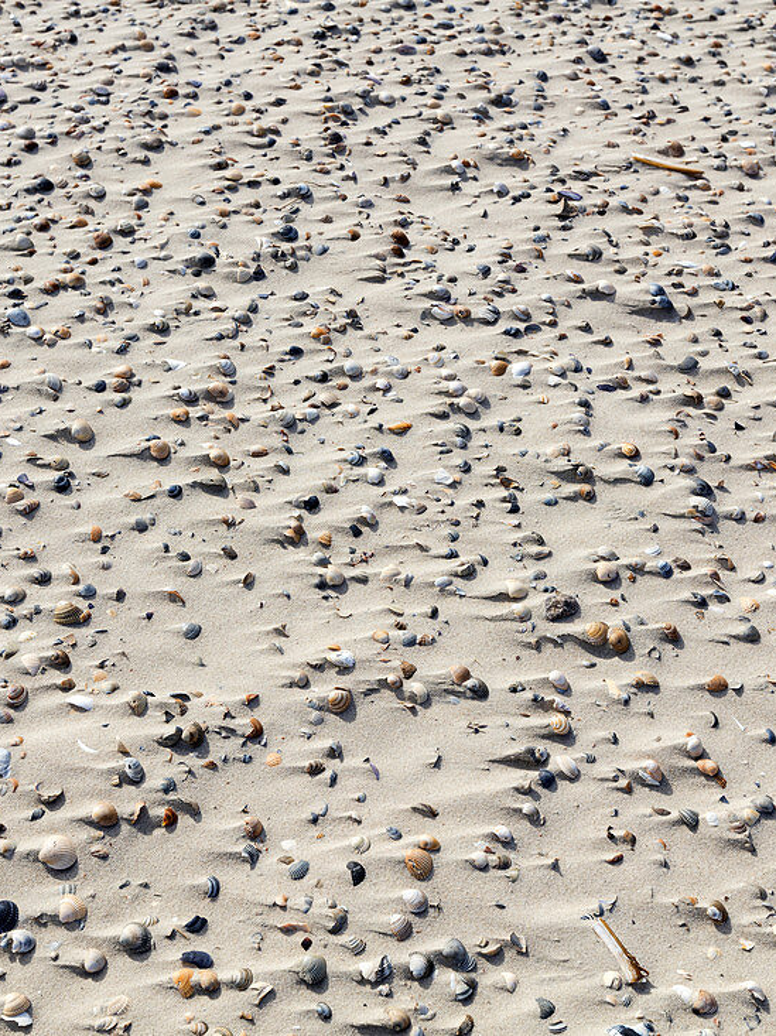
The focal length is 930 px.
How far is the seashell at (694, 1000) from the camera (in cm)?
248.4
